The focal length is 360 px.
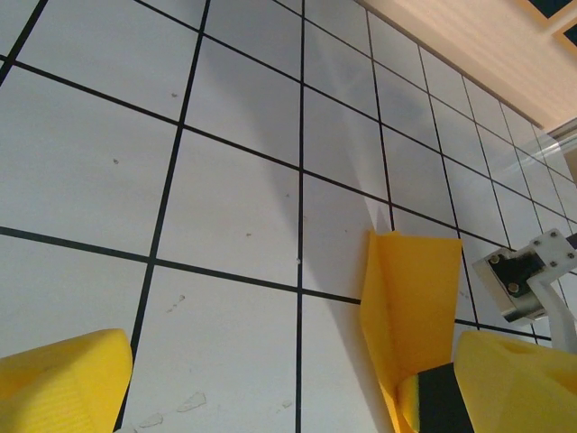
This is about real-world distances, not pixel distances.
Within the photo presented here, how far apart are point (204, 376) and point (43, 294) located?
9.0 centimetres

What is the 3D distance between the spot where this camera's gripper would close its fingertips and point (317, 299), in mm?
159

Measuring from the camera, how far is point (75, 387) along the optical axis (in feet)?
0.23

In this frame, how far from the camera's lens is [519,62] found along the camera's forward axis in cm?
58.2

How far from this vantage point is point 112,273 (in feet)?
0.62

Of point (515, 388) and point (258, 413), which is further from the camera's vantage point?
point (258, 413)

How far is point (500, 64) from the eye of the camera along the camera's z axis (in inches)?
23.00

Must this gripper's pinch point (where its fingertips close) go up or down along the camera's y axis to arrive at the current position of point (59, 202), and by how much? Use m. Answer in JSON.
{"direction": "up", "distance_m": 0.043}

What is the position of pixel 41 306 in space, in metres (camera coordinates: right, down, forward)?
(-0.116, 0.041, 0.166)

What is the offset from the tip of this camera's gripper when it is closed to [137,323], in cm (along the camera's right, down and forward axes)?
(-7.9, 2.0, 9.1)

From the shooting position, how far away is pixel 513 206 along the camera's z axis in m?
0.47

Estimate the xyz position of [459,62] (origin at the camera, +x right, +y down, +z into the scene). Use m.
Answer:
(0.281, -0.254, 0.577)

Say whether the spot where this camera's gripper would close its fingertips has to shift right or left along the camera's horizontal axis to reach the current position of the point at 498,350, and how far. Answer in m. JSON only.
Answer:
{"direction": "right", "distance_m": 0.045}

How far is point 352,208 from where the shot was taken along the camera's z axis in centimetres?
30.5

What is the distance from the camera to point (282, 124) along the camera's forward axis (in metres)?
0.30

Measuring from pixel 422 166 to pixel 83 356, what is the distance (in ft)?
1.25

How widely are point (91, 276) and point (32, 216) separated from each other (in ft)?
0.14

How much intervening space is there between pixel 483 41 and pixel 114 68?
1.811ft

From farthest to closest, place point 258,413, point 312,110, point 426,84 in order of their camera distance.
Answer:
point 426,84 → point 312,110 → point 258,413

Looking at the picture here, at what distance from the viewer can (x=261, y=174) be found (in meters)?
0.27

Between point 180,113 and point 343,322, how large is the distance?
188 millimetres

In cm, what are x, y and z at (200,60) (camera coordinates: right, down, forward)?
(-6.8, -12.5, 28.1)

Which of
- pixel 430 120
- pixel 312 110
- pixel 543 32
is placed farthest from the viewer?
pixel 543 32

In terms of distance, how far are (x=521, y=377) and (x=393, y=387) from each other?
0.676ft

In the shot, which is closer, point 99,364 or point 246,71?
point 99,364

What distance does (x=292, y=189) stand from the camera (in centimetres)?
27.8
